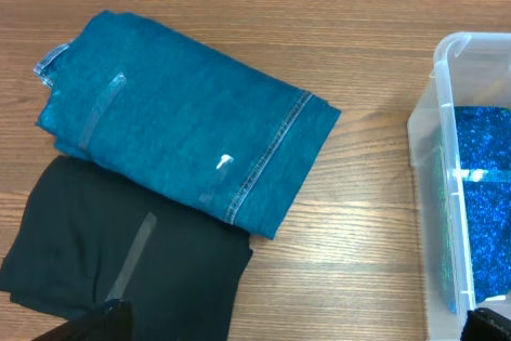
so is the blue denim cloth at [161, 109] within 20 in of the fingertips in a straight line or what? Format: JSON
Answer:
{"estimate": true}
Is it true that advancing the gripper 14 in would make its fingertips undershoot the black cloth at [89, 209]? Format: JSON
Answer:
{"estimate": false}
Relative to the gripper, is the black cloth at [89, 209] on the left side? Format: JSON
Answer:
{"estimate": true}
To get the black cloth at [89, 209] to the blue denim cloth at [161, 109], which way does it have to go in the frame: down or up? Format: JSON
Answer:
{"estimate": "up"}
